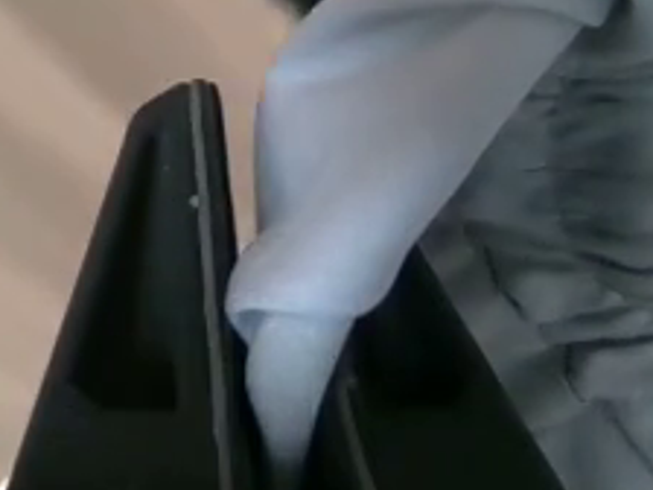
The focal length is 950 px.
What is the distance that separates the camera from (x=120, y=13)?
31.14 inches

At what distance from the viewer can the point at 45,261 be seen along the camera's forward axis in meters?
1.016

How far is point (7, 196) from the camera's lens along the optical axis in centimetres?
92.3

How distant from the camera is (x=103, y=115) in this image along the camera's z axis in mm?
873

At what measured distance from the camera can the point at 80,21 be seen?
2.546 ft

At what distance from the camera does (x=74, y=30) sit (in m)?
0.776

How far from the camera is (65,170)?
3.055ft

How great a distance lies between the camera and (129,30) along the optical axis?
2.644ft
